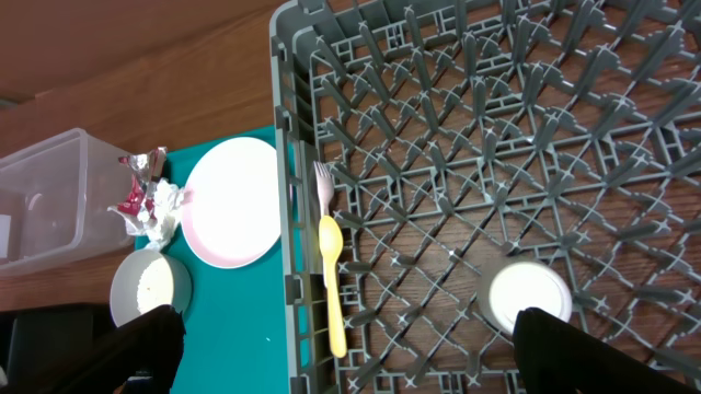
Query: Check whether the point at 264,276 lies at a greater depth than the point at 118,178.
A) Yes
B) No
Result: B
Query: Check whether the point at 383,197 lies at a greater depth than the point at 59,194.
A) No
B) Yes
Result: A
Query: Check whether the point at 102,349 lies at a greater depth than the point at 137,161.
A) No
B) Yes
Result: A
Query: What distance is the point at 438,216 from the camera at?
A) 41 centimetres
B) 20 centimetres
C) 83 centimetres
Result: A
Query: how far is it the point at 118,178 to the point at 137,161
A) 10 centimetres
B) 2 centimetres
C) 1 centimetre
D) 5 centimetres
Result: D
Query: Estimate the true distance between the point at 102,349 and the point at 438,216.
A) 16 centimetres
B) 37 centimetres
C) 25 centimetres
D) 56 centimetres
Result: B
